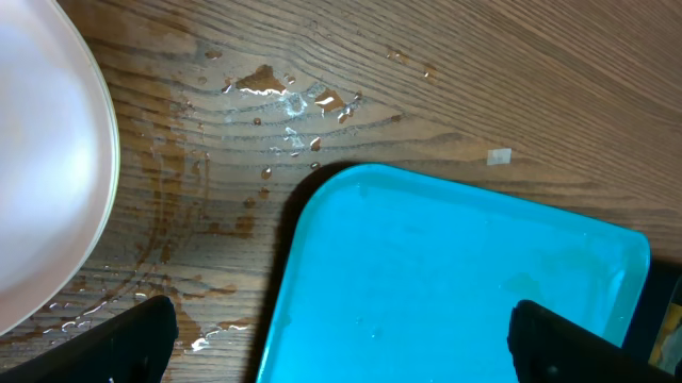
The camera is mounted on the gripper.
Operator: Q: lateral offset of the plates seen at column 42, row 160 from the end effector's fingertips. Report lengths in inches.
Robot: Estimate: 5.2 inches left.
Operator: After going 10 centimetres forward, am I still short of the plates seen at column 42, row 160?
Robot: Nope
